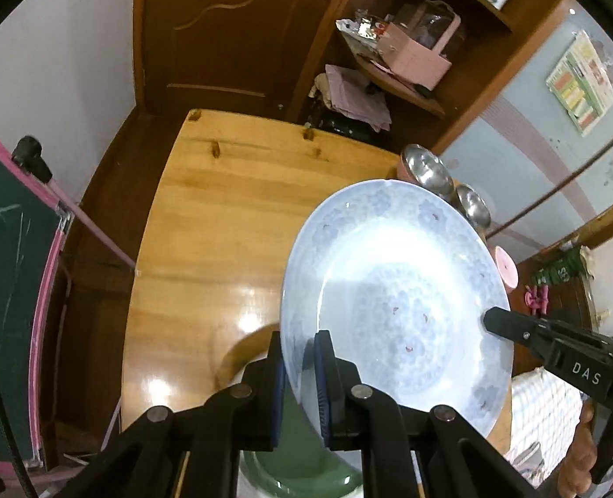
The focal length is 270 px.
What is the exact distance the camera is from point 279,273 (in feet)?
1.100

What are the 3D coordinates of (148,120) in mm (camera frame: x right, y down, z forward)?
(-871, -742, 1206)

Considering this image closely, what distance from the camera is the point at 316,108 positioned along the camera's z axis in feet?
3.741

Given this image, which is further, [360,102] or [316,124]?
[316,124]

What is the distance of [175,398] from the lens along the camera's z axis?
0.755 ft

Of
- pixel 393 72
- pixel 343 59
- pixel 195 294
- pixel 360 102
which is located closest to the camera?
pixel 195 294

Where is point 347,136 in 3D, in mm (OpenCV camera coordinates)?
(168, -454, 1017)

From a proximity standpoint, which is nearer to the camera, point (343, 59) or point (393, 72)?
point (393, 72)

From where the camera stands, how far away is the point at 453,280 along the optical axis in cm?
17.8

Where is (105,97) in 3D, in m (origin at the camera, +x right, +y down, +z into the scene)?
(-0.846, -0.683, 0.782)

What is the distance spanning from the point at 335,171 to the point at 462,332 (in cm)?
34.8

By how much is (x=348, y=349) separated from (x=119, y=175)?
1315 millimetres

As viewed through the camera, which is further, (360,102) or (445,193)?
(360,102)

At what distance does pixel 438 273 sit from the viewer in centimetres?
17.8

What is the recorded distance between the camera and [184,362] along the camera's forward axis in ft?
0.824

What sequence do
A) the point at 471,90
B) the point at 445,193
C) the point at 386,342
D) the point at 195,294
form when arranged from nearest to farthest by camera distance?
the point at 386,342
the point at 195,294
the point at 445,193
the point at 471,90

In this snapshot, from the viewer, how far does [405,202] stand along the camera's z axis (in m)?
0.174

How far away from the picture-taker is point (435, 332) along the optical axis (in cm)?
16.2

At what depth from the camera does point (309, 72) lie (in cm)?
112.5

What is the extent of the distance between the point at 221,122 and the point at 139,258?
28.1cm

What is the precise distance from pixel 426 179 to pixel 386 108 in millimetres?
721

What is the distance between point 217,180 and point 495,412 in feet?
1.352

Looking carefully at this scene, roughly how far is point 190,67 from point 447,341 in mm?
1470
